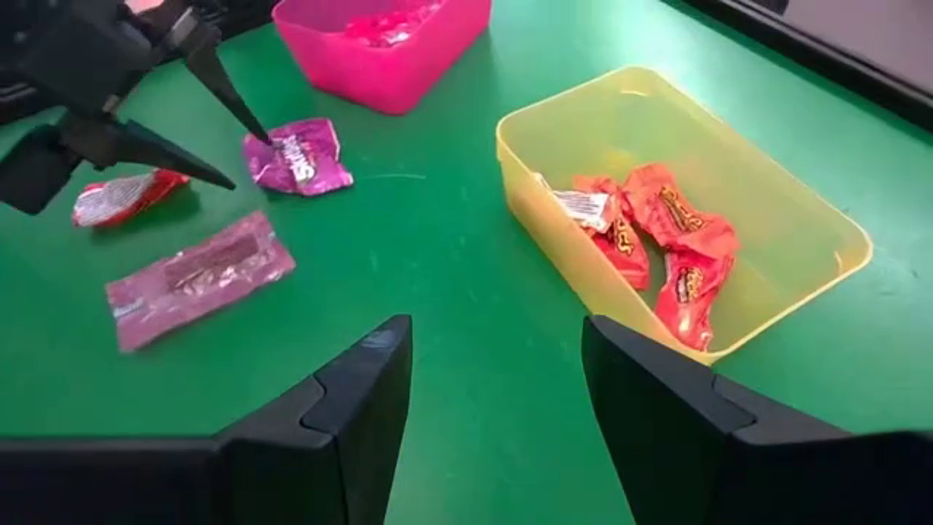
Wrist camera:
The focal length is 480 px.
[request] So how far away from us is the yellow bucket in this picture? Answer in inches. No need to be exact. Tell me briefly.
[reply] Roughly 13 in from the viewpoint.
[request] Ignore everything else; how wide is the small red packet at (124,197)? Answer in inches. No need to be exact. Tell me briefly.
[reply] roughly 1 in
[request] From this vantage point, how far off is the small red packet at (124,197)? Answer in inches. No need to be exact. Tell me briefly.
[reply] Depth: 13 in.
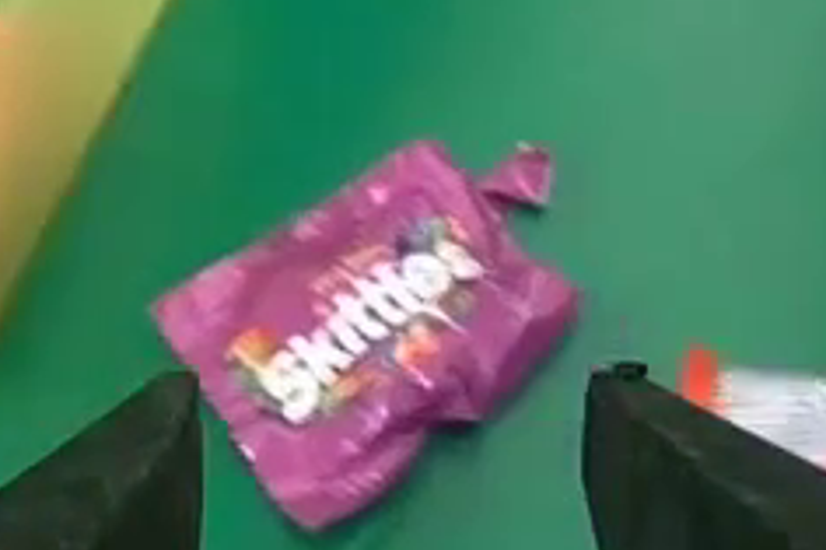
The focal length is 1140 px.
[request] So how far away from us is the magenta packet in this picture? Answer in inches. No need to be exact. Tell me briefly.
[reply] Roughly 10 in from the viewpoint.
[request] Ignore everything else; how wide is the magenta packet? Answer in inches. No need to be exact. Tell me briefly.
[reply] roughly 3 in
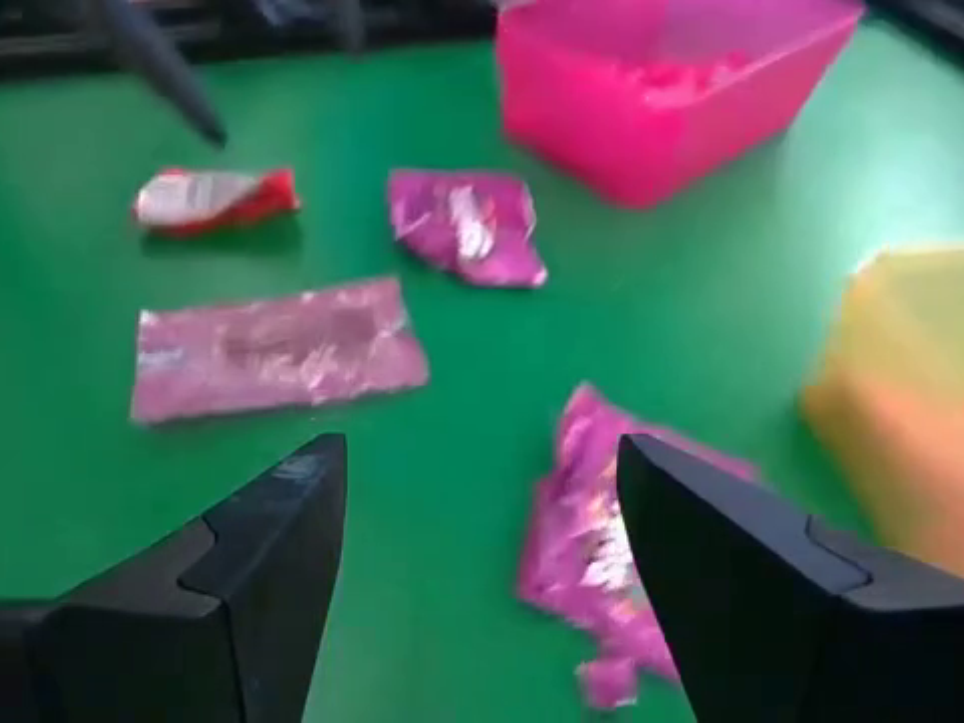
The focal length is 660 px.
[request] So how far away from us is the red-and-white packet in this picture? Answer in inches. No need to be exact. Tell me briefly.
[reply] Roughly 12 in from the viewpoint.
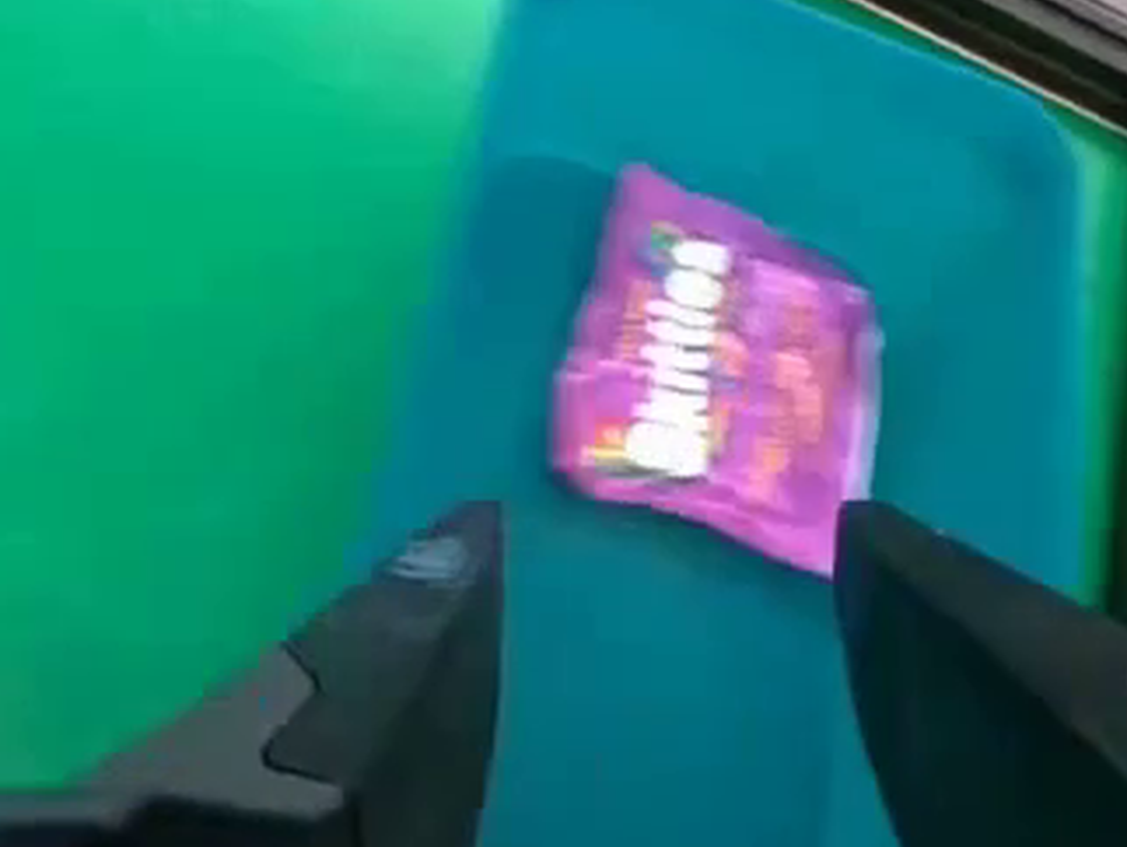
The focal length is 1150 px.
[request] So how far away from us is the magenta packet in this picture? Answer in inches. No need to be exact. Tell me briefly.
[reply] Roughly 10 in from the viewpoint.
